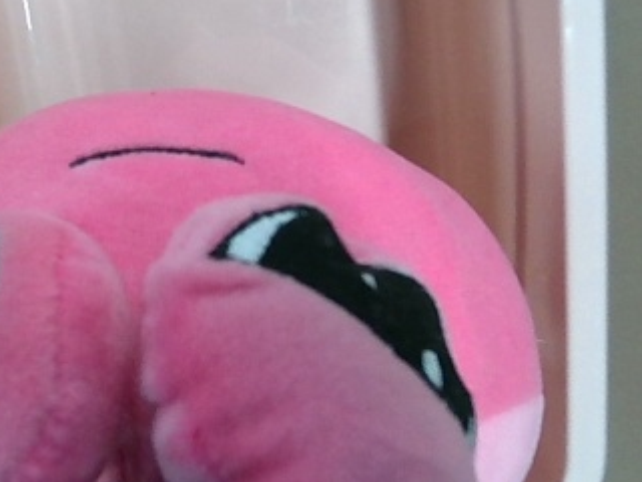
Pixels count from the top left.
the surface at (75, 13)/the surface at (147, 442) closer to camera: The surface at (147, 442)
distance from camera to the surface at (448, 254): 16.6 cm
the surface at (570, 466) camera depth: 26.0 cm
